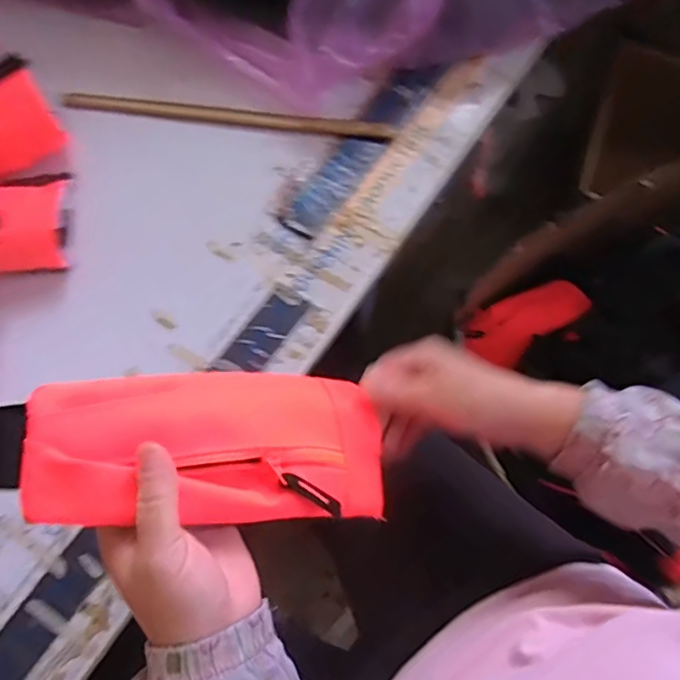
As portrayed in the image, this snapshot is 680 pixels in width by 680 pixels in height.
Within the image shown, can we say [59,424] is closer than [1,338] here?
Yes

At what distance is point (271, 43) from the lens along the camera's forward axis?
1.784 ft

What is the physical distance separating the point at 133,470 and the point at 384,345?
527 mm

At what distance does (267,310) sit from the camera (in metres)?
0.514

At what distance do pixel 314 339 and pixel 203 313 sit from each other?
10.3cm

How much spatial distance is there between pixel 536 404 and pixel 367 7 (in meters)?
0.387

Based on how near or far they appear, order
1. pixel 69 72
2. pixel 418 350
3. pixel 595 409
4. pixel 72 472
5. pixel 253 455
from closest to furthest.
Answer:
pixel 72 472
pixel 253 455
pixel 595 409
pixel 418 350
pixel 69 72

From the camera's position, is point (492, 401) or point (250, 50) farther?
point (250, 50)

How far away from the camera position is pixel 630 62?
1.089m

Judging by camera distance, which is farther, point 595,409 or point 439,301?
point 439,301

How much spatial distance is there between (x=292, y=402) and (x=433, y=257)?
82.1 centimetres

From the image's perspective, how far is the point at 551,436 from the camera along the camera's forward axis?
1.271ft

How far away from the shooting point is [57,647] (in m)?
0.427

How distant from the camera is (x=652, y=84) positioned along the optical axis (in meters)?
1.078

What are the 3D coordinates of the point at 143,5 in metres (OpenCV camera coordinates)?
(-0.191, -0.325, 0.563)

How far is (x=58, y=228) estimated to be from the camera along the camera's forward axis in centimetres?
52.1

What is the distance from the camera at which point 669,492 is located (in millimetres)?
355

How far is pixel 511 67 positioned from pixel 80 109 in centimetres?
43.4

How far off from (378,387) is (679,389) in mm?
558

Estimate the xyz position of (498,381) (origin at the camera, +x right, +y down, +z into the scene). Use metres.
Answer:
(0.114, 0.030, 0.407)

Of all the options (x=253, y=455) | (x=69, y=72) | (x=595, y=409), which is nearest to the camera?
(x=253, y=455)

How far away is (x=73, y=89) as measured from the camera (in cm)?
57.4

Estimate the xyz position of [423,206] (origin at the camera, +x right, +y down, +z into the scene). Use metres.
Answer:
(0.080, -0.128, 0.549)
